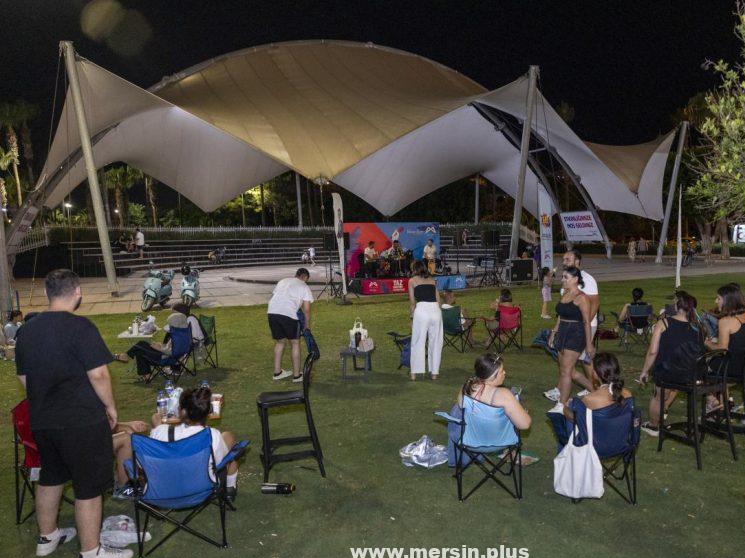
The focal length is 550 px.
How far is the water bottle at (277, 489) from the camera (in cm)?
455.1
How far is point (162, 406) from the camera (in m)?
4.97
